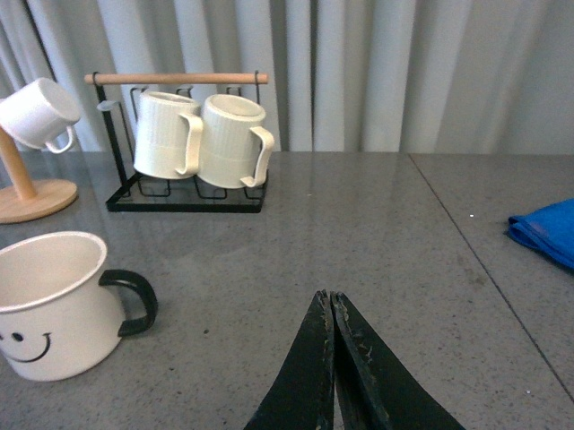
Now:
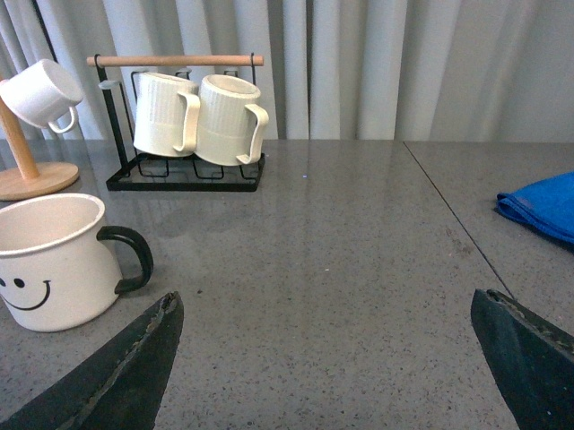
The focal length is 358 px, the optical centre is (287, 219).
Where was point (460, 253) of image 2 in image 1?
[473, 284]
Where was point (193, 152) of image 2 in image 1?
[195, 174]
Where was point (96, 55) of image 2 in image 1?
[94, 73]
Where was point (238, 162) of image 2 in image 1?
[242, 185]
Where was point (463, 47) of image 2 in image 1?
[470, 58]
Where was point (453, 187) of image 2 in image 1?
[462, 207]
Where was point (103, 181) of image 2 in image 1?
[103, 201]
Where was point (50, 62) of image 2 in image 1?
[47, 80]
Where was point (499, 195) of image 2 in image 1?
[510, 219]
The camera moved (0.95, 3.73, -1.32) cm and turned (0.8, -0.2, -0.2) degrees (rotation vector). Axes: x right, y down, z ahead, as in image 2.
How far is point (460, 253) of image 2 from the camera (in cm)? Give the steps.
Match in image 1: (473, 284)
Lens distortion: small
With the camera's turn undone = (473, 284) rotated by (-0.8, 0.2, 0.2) degrees = (475, 290)
Parallax in y = 290 - 253 = 37 px
Pixels from centre = 290 - 219 = 71 px
Depth = (focal length * move down - pixels from centre * move ahead) / parallax = (358 * 3.73 - 71 * (-1.32)) / 37 = (1335.34 - (-93.72)) / 37 = 1429.06 / 37 = 38.6 cm
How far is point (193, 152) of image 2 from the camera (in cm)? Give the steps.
Match in image 1: (195, 174)
Lens distortion: small
With the camera's turn undone = (195, 174) rotated by (-0.8, 0.2, 0.2) degrees = (197, 179)
Parallax in y = 179 - 152 = 27 px
Pixels from centre = 179 - 219 = -40 px
Depth = (focal length * move down - pixels from centre * move ahead) / parallax = (358 * 3.73 - (-40) * (-1.32)) / 27 = (1335.34 - 52.8) / 27 = 1282.54 / 27 = 47.5 cm
